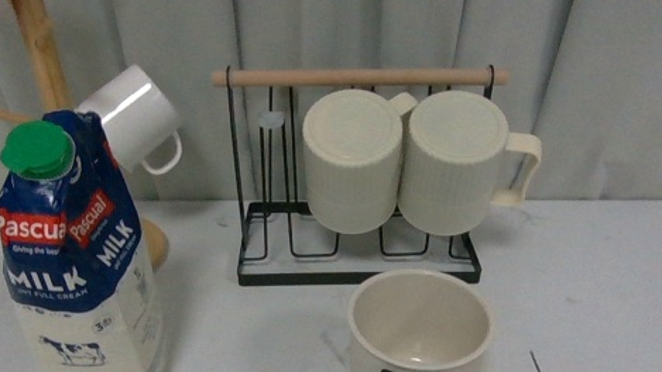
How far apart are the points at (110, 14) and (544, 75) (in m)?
0.411
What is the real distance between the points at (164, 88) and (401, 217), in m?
0.239
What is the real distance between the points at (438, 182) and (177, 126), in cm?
23.8
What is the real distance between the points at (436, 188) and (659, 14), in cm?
26.4
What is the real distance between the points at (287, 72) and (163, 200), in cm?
21.7
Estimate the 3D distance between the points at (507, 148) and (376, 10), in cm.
18.7
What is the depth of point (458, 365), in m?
0.329
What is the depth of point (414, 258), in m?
0.544
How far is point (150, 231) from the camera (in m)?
0.579
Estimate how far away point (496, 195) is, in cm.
47.2
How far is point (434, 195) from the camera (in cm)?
44.2
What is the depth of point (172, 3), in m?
0.472
